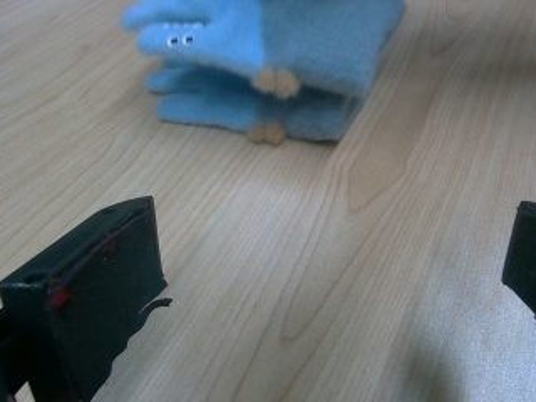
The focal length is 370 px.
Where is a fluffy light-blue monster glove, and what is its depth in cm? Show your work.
Pixel: (292, 44)
Opposite edges: (141, 49), (382, 49)
Span in the image = 382 − 141 = 241 px
Actual span ≈ 10.6 cm
Depth = focal length × actual span / span in the image = 370 × 10.6 / 241 = 16.3 cm
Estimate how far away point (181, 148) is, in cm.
18.3
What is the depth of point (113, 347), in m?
0.070
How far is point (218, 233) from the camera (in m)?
0.150
